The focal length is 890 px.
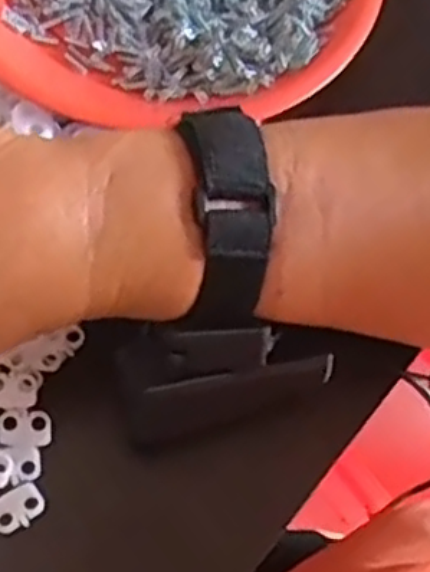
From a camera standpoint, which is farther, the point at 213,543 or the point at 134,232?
the point at 213,543

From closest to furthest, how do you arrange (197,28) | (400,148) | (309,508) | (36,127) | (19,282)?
(19,282) < (400,148) < (36,127) < (197,28) < (309,508)

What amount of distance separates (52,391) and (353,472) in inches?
25.55

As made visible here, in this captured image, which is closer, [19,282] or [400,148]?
[19,282]

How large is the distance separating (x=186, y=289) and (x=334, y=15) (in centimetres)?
16.7

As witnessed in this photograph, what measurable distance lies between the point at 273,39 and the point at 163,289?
150 mm

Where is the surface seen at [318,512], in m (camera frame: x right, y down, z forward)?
(0.111, 0.245, 0.965)

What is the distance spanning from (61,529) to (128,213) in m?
0.113

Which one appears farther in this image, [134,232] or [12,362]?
[12,362]

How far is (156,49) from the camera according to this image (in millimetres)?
378

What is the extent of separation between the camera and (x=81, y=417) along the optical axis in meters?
0.317

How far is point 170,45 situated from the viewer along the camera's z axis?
0.378m

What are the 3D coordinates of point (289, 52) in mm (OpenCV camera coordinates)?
(30, -95, 373)

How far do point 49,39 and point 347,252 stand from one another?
0.172 meters

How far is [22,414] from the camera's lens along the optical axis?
31.1 cm

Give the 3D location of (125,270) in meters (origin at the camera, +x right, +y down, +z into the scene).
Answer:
(-0.027, -0.005, 0.271)

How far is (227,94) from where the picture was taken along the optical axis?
368 mm

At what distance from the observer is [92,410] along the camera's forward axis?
1.048ft

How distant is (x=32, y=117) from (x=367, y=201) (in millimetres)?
137

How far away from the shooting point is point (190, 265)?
273 mm

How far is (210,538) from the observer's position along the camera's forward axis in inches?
12.26

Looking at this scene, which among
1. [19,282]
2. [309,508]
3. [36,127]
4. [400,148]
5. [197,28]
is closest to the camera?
[19,282]

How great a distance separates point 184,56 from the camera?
14.81 inches
